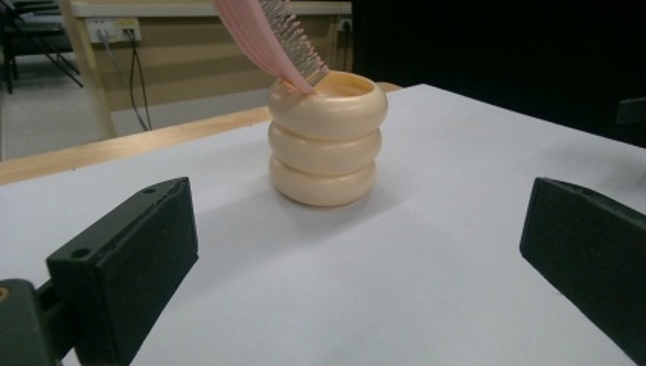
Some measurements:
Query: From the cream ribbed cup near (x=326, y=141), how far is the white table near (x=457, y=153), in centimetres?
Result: 22cm
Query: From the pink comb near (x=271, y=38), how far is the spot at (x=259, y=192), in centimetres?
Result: 15cm
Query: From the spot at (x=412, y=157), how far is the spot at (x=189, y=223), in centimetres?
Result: 34cm
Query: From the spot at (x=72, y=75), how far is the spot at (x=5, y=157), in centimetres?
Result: 138cm
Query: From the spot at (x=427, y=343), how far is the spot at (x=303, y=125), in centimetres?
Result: 17cm
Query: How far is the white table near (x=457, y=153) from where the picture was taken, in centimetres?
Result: 41cm
